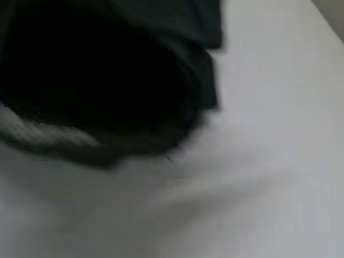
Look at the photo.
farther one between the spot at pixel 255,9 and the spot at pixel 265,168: the spot at pixel 255,9
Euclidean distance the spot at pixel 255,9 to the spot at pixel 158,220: 13.8in
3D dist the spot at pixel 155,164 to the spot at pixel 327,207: 6.5in
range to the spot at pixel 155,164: 10.8in
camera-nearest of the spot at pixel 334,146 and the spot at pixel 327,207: the spot at pixel 327,207
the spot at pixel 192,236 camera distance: 10.1in
